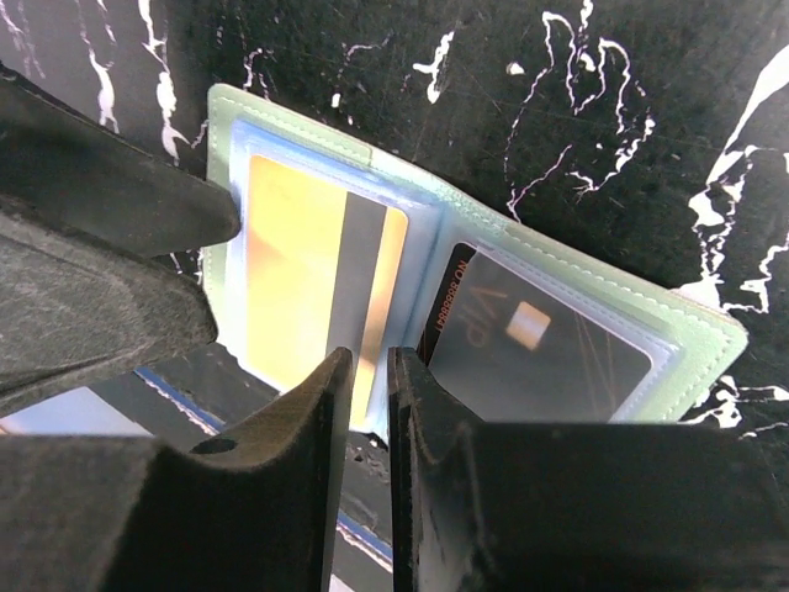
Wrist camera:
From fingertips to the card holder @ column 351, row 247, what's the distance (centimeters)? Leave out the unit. 3.3
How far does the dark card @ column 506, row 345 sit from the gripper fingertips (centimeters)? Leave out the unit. 4.2
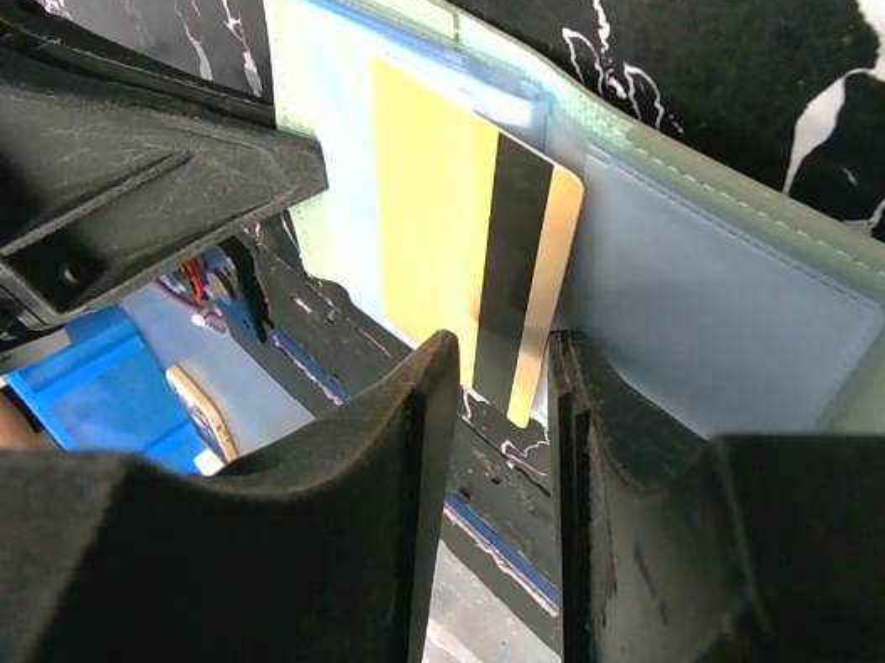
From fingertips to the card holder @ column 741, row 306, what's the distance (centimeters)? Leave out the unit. 5.8
